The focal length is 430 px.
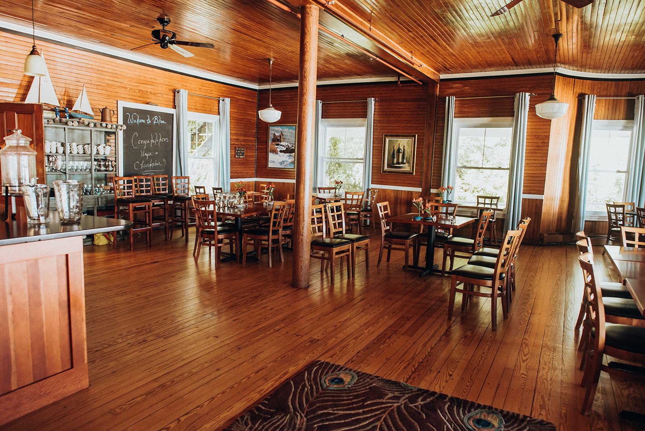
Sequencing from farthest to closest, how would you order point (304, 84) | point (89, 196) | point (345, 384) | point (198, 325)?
point (89, 196) > point (304, 84) > point (198, 325) > point (345, 384)

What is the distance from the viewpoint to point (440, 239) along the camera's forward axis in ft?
21.4

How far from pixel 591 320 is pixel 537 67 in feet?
21.6

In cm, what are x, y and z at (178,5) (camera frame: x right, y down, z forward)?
(-189, -275, 569)

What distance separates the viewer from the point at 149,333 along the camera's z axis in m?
3.77

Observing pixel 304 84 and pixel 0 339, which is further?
pixel 304 84

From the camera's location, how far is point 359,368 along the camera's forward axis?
10.7 feet

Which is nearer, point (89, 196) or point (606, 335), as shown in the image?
point (606, 335)

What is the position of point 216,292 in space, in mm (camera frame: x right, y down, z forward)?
(-1217, 885, 4965)

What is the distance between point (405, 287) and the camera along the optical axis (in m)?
5.44

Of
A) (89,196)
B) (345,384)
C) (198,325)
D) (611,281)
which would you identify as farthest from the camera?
(89,196)

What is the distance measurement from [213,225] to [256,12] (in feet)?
9.79

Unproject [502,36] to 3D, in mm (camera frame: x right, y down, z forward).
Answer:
(2663, -2645, 6410)

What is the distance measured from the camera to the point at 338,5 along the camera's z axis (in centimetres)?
525

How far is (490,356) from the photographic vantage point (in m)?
3.53

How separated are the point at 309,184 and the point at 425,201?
176 inches

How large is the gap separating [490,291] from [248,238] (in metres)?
3.45

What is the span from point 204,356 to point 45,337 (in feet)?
3.69

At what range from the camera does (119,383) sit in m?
2.92

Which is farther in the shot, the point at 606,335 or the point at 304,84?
the point at 304,84

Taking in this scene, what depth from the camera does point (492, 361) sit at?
3434 millimetres

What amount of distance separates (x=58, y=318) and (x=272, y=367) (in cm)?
146

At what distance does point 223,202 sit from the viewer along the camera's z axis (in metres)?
6.72
